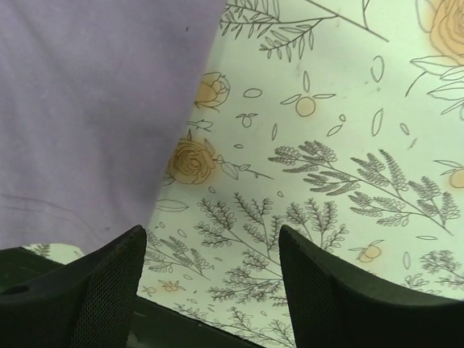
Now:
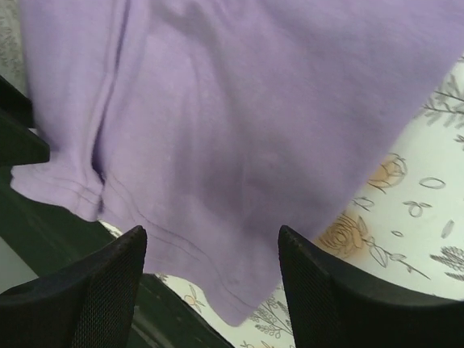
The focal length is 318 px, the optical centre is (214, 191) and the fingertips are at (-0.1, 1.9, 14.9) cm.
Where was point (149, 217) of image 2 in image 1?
out of view
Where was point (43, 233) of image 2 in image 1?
out of view
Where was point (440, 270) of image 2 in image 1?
[278, 169]
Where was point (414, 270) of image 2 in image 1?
[260, 175]
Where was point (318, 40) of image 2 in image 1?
out of view
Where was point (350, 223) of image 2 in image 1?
[199, 147]
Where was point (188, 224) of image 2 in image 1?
[42, 185]
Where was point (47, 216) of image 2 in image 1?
out of view
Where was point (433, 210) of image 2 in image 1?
[259, 117]
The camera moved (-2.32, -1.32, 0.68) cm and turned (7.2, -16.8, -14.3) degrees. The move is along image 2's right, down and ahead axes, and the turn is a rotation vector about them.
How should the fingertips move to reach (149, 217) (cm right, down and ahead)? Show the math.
Same point in image 1: out of view, so can't triangulate
Depth by eye ≈ 19.4 cm
Right of the camera = (x − centre x) × depth / focal length = (149 − 214) × 19.4 / 318 = -4.0 cm
Down from the camera = (y − centre y) × depth / focal length = (217 − 191) × 19.4 / 318 = 1.6 cm
Offset = (right, down, depth) − fingertips = (-4.0, 1.6, 19.4) − (-0.1, 1.9, 14.9) = (-3.9, -0.3, 4.5) cm
Between the fingers? no
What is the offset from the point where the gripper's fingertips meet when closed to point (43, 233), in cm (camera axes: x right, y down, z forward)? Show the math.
Same point in image 1: out of view, so can't triangulate
Depth by eye ≈ 28.2 cm
Right of the camera ≈ -15.3 cm
Down from the camera ≈ 3.8 cm
Offset = (right, down, depth) − fingertips = (-15.3, 3.8, 28.2) − (-0.1, 1.9, 14.9) = (-15.2, 1.9, 13.3) cm
Between the fingers? no
